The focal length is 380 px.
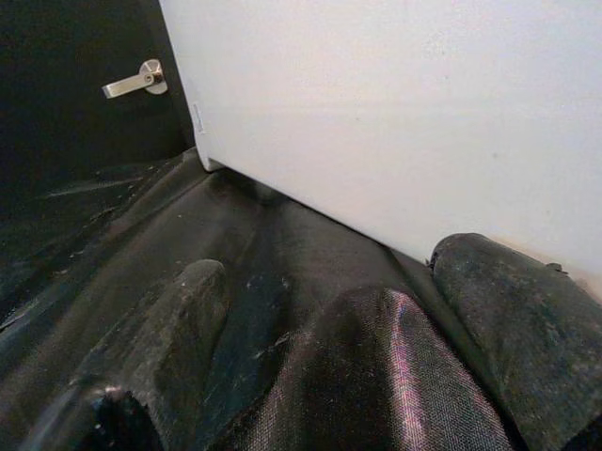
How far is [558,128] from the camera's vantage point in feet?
0.320

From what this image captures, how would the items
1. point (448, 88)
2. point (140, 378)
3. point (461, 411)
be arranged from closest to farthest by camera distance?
point (140, 378) < point (461, 411) < point (448, 88)

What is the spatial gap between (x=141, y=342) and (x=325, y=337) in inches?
2.75

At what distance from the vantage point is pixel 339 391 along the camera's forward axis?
0.109 m

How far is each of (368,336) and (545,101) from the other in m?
0.081

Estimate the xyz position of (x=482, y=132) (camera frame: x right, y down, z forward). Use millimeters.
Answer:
(53, -29, 116)

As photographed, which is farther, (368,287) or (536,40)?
(368,287)

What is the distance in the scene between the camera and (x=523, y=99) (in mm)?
104

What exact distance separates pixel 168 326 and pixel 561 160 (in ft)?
0.328

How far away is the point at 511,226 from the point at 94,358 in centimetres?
10.9

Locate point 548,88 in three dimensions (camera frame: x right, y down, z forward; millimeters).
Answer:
(62, -36, 98)

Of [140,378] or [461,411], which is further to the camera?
[461,411]

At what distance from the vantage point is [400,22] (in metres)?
0.133

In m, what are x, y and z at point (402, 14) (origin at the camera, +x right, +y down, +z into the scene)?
(0.033, -0.074, 0.132)

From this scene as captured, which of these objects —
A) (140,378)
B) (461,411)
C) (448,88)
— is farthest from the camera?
(448,88)

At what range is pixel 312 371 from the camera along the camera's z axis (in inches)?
4.48

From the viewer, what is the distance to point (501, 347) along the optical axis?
0.248 ft

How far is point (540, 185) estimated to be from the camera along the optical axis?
10.2 cm

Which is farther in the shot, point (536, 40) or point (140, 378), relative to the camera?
point (536, 40)

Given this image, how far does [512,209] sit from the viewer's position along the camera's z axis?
4.35 inches

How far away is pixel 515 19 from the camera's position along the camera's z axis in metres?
0.100

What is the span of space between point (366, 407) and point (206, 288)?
0.179 ft
